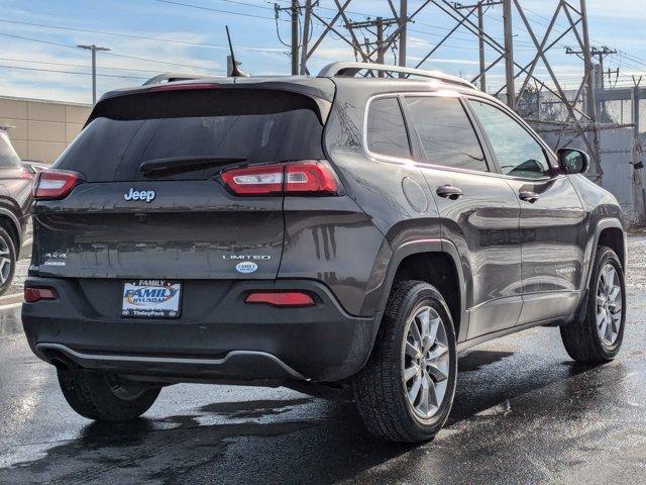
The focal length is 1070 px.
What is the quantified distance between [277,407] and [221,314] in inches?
63.9

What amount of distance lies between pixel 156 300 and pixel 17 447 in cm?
116

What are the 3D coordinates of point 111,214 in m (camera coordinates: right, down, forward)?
(-0.98, -0.13, 4.96)

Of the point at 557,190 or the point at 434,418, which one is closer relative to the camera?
the point at 434,418

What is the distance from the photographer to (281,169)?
4.66m

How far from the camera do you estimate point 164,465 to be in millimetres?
4898

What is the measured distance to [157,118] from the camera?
515 centimetres

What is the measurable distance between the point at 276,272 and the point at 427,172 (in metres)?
1.20

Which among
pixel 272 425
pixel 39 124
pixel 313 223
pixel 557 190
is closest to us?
pixel 313 223

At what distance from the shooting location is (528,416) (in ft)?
19.1

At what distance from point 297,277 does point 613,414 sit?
223cm

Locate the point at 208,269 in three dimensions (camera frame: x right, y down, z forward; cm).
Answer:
(-50, 12, 471)

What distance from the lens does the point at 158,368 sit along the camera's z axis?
4844mm

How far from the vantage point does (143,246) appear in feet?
16.0

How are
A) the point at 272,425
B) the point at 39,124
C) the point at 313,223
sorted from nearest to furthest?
the point at 313,223
the point at 272,425
the point at 39,124

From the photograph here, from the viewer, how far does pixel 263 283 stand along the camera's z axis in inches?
182

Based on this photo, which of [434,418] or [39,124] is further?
[39,124]

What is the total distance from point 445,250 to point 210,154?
1317 mm

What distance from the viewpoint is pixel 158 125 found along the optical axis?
5117 millimetres

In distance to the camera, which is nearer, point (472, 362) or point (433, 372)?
point (433, 372)

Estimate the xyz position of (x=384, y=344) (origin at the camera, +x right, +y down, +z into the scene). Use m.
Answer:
(0.28, 0.47, 4.96)

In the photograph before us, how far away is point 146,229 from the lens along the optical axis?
16.0 ft

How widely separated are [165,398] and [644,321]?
4848 mm
